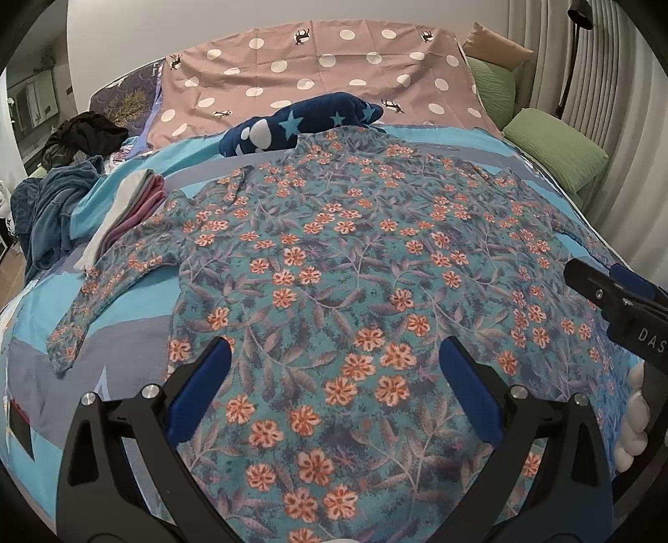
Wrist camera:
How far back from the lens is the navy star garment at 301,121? Along the camera's viewing axis, the navy star garment at 301,121 is 41.9 cm out.
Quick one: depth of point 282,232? Point 282,232 sits 24.9 cm from the camera.
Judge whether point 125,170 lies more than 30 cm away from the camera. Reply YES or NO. YES
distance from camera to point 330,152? The camera sees point 330,152 at a depth of 39.0 cm.
